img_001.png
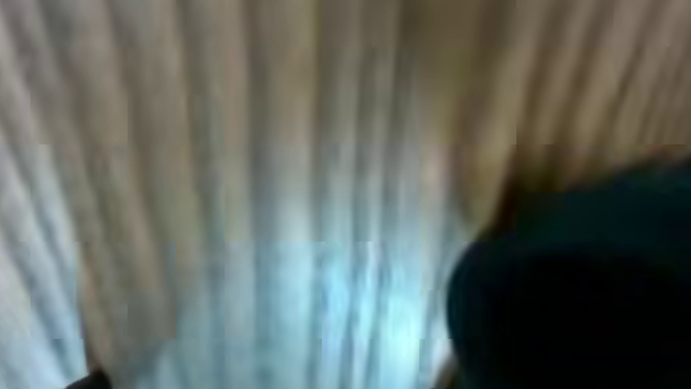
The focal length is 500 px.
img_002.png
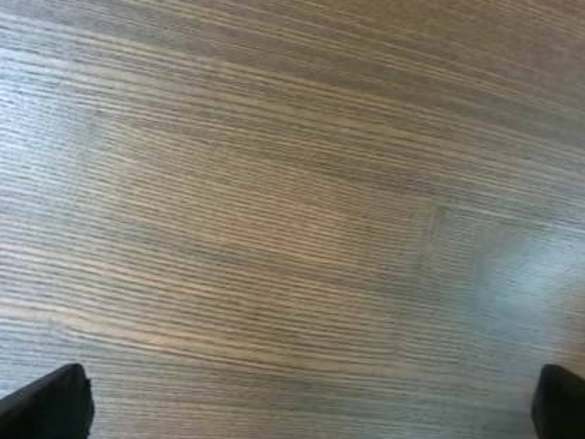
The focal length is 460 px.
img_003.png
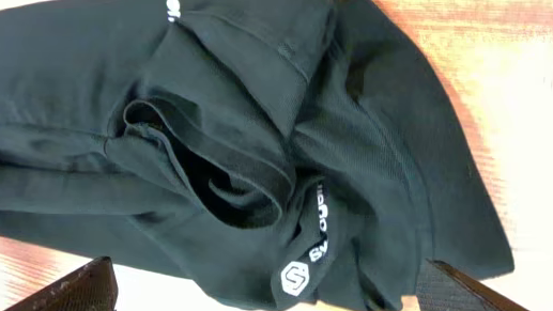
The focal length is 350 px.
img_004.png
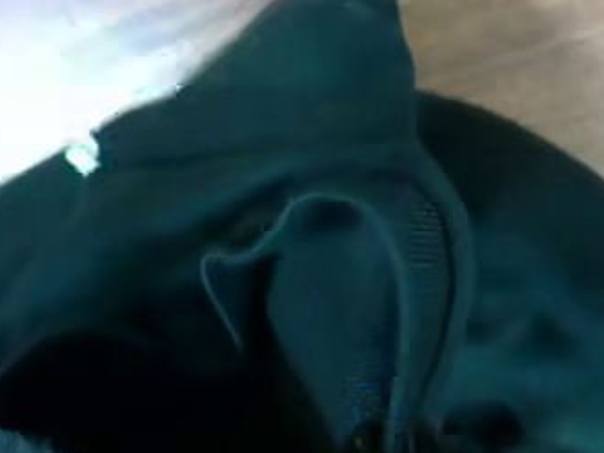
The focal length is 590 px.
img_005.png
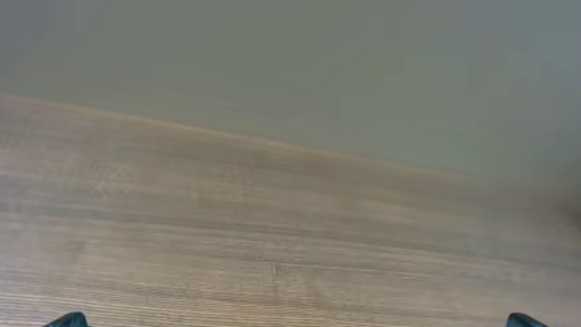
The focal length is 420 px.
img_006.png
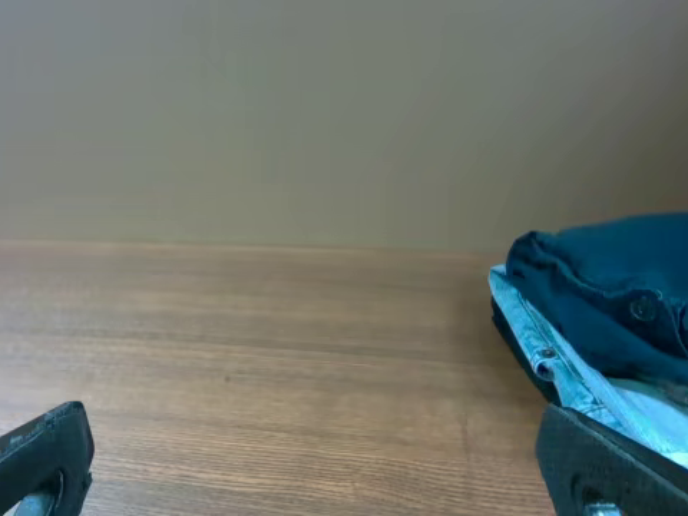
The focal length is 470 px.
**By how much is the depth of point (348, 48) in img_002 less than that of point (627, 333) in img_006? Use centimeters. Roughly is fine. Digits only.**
9

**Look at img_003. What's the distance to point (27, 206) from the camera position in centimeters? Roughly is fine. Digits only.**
29

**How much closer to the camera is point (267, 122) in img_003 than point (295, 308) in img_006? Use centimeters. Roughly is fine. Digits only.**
31

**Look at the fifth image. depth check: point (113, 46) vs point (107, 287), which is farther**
point (113, 46)

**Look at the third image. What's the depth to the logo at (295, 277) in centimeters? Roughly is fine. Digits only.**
19

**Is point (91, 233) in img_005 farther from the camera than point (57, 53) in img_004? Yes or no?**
yes

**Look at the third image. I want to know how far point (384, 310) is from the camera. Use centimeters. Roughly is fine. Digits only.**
22

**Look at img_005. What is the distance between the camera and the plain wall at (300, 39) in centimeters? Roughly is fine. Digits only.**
57

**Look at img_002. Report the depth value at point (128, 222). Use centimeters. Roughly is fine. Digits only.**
21

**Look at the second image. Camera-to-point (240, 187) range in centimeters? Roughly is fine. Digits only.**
21

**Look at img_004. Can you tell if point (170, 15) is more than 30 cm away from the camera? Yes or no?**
no

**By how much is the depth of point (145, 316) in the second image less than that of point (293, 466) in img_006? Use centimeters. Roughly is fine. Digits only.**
10

